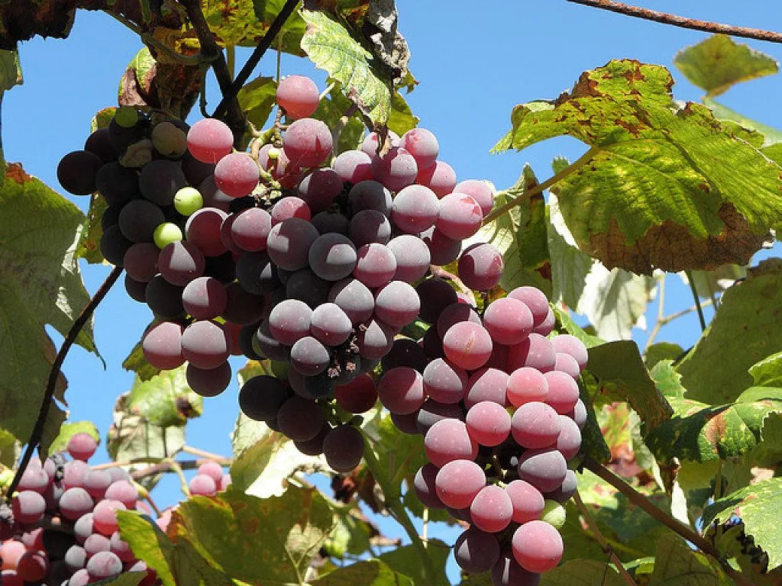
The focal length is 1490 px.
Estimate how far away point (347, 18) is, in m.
0.506
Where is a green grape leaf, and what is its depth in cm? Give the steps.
Position in the image: (521, 236)
Endpoints: (524, 166), (524, 284)
Span in the image = 284 - 166 = 118 px
True span: about 5.1 cm
Depth = focal length * true span / span in the image = 1490 * 5.1 / 118 = 64.4 cm
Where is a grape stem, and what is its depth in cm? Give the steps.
Position in the image: (543, 185)
Endpoints: (483, 222), (599, 150)
Span in the image = sqrt((599 - 483)^2 + (222 - 150)^2) = 137 px
True span: about 5.7 cm
Depth = focal length * true span / span in the image = 1490 * 5.7 / 137 = 62.0 cm
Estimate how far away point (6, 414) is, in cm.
59.1
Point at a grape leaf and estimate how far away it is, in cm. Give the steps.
Position in the image: (347, 65)
Endpoints: (302, 9), (389, 116)
Span in the image = sqrt((389 - 302)^2 + (116 - 9)^2) = 138 px
True span: about 4.4 cm
Depth = focal length * true span / span in the image = 1490 * 4.4 / 138 = 47.5 cm
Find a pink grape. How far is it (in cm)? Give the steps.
Position in the image: (508, 321)
Endpoints: (486, 310), (531, 333)
Span in the image = sqrt((531 - 486)^2 + (333 - 310)^2) = 51 px
True span: about 1.7 cm
Depth = focal length * true span / span in the image = 1490 * 1.7 / 51 = 49.7 cm
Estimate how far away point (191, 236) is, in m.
0.489
